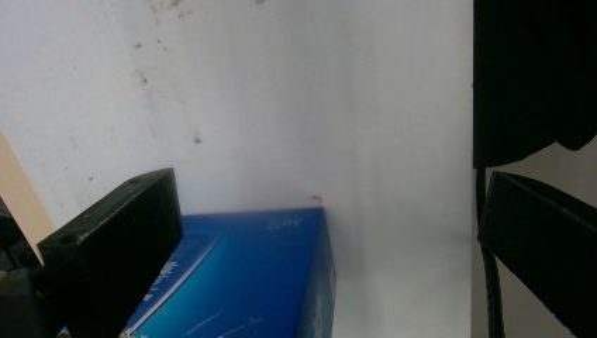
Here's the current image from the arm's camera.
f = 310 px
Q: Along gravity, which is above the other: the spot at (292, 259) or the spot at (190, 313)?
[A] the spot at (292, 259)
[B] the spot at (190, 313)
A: B
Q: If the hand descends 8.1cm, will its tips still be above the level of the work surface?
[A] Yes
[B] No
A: A
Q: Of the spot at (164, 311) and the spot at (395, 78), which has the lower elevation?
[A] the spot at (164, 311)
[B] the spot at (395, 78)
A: B
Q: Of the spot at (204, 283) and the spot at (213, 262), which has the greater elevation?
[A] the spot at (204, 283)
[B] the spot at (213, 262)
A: A
